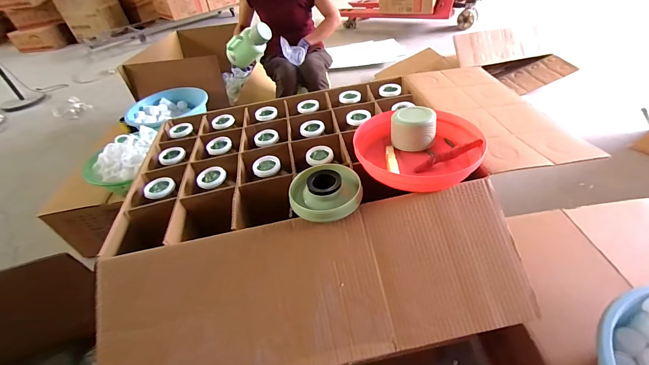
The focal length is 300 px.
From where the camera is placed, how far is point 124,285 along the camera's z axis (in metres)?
0.457

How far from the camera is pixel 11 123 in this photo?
4.434 feet

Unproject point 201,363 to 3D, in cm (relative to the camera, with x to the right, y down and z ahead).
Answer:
(-18.1, 26.5, 44.3)

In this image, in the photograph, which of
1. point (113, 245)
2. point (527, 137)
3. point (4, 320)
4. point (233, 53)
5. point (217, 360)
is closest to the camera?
point (217, 360)

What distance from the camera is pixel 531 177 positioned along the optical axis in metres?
1.242

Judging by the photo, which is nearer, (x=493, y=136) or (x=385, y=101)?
(x=493, y=136)

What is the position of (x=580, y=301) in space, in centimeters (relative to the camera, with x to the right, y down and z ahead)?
(58.8, 27.5, 69.5)

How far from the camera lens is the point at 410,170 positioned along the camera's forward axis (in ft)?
1.778

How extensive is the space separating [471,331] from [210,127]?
2.314 ft

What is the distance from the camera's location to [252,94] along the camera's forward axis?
157.0 cm

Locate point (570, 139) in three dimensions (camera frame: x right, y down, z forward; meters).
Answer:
(0.463, -0.081, 0.569)

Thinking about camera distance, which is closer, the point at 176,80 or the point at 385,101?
the point at 385,101

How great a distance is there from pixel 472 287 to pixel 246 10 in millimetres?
1512

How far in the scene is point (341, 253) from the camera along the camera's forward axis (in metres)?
0.482

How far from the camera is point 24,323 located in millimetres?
733

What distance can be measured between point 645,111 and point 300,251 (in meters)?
2.035

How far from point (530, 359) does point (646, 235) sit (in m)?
0.498

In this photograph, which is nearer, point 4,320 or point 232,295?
point 232,295

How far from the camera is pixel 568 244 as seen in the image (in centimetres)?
79.3

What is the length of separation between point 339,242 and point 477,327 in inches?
9.45

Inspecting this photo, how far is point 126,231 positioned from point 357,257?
0.411 meters

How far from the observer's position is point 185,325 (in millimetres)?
457

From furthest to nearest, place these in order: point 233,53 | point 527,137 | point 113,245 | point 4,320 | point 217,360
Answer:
point 233,53, point 4,320, point 527,137, point 113,245, point 217,360
